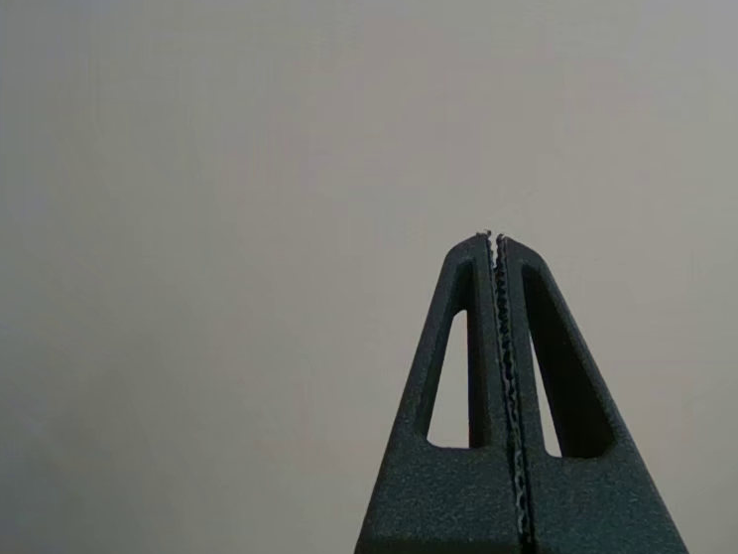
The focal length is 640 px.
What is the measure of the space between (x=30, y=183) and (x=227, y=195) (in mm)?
153

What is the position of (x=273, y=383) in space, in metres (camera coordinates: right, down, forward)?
(-0.088, 0.100, 0.610)

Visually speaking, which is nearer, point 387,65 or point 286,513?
point 387,65

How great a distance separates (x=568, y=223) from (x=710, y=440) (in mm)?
281

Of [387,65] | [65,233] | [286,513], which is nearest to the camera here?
[387,65]

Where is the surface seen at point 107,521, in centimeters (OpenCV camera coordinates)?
(-30.8, 29.1, 78.8)

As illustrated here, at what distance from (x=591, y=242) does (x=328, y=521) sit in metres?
0.447

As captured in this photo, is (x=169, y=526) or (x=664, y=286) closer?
(x=664, y=286)

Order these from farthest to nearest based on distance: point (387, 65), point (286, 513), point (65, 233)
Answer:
point (286, 513)
point (65, 233)
point (387, 65)

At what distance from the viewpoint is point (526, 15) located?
15.49 inches

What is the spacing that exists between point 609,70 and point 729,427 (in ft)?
1.188

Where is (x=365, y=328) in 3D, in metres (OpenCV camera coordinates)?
(-0.002, 0.044, 0.554)

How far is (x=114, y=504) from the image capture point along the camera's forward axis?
764mm

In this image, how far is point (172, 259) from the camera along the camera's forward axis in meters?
0.542

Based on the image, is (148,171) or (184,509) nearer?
(148,171)

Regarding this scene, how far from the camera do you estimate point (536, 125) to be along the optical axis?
431 millimetres

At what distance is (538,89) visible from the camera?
0.418 meters

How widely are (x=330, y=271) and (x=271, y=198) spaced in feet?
0.250

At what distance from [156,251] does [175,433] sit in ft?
0.742

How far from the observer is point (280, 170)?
478 mm

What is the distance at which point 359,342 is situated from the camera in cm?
56.4

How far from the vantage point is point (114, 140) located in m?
0.484

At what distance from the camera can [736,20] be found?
0.377 m
